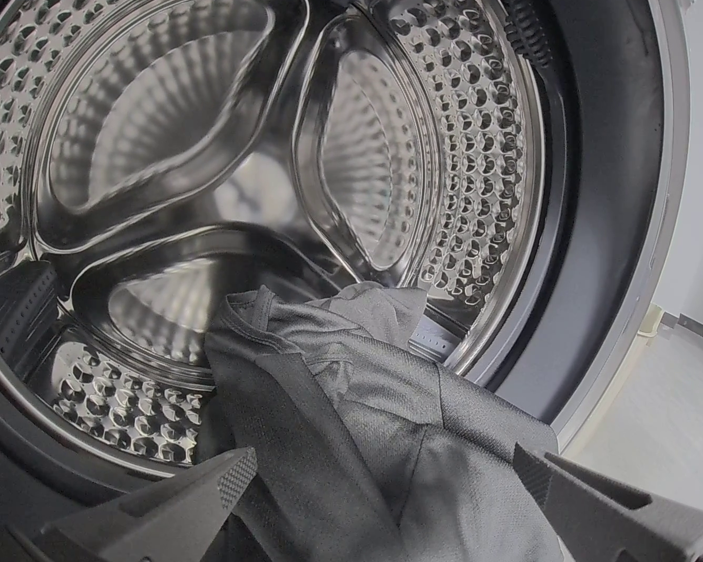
[request] How much farther from the camera is the point at (379, 143) than the point at (294, 116)?
[reply] ~8.9 centimeters
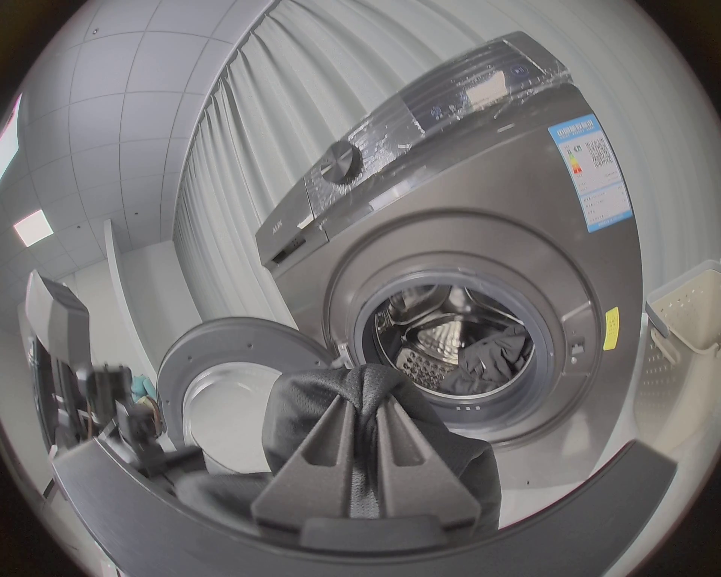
[request] How much farther from the camera is the point at (254, 163) than the point at (210, 362)?
[reply] ~75.0 centimeters
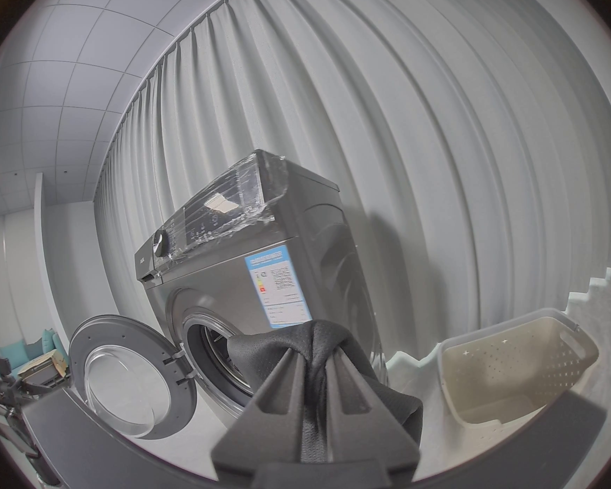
[request] How much farther from the camera is the point at (415, 189) than the point at (258, 369)?
[reply] ~55.7 centimeters
